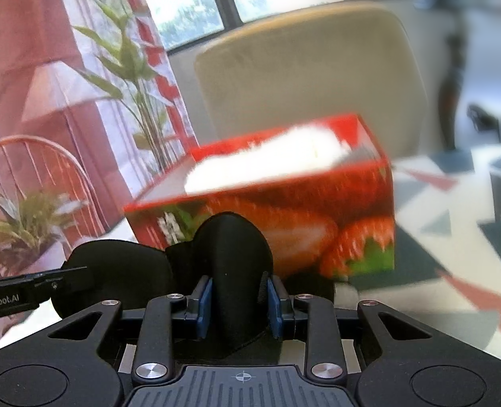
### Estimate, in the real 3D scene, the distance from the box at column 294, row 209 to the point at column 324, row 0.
1761 mm

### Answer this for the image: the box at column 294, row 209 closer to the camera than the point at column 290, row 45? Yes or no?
yes

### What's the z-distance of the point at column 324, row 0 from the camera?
1465 mm

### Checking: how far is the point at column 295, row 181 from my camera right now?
272 mm

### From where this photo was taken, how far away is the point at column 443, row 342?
59 mm

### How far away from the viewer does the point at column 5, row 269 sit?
408 mm

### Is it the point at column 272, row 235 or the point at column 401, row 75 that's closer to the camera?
the point at column 272, row 235

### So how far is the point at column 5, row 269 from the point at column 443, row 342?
621 mm

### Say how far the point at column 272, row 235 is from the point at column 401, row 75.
402 mm

